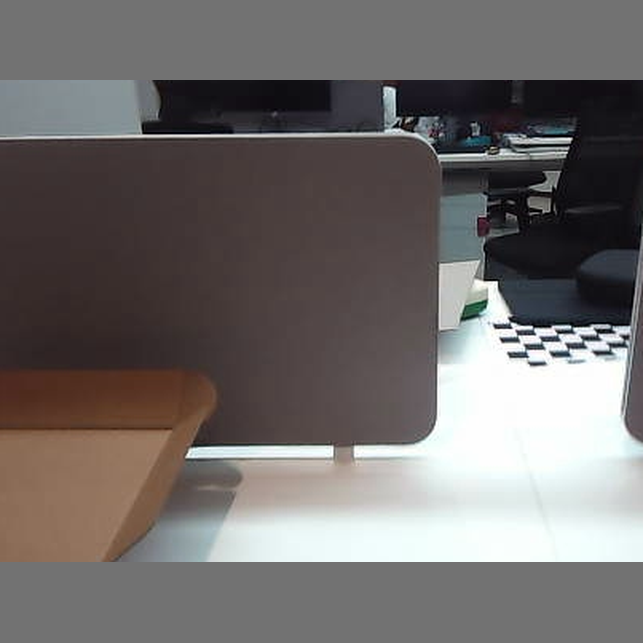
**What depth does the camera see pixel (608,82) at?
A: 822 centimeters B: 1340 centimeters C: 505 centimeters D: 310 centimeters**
D

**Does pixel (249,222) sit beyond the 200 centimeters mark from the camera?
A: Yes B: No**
B

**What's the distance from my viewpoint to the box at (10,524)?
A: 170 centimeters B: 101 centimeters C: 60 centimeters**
C

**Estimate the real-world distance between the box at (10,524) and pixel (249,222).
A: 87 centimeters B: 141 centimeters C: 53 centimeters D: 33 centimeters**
D

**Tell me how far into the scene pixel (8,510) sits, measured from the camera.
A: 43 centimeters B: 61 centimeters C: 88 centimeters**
B

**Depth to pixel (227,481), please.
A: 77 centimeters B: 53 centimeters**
A

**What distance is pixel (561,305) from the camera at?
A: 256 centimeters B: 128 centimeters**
B

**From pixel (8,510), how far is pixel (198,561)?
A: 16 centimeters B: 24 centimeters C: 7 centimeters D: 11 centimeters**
A

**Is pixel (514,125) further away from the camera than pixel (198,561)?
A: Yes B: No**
A

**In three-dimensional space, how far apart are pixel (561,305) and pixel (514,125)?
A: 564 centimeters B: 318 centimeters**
B

